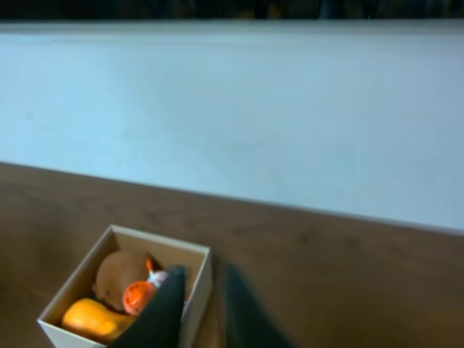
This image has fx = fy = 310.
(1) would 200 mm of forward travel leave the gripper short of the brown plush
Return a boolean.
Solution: True
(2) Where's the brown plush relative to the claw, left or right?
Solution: left
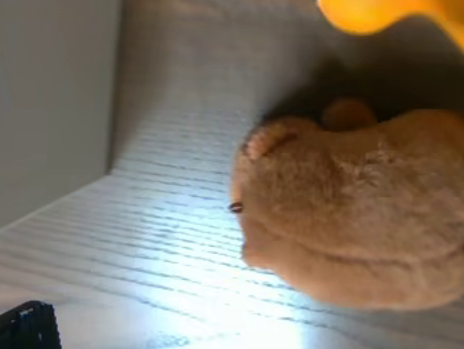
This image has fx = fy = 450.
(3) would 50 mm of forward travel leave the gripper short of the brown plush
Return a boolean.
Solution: True
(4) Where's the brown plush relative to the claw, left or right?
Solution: right
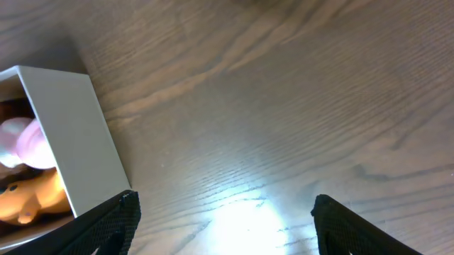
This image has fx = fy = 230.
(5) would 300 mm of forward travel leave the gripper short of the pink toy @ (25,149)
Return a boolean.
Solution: False
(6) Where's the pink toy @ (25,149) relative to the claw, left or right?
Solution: left
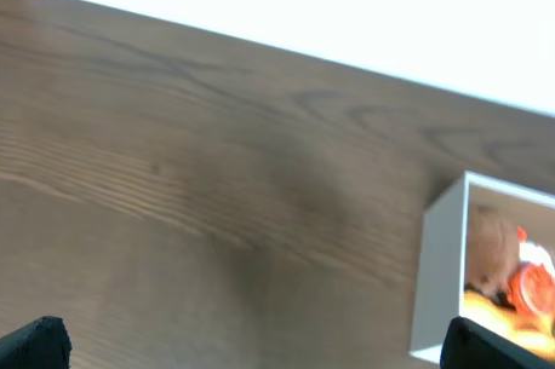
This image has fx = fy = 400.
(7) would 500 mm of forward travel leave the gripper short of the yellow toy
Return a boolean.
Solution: False
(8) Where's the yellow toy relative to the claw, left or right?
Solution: right
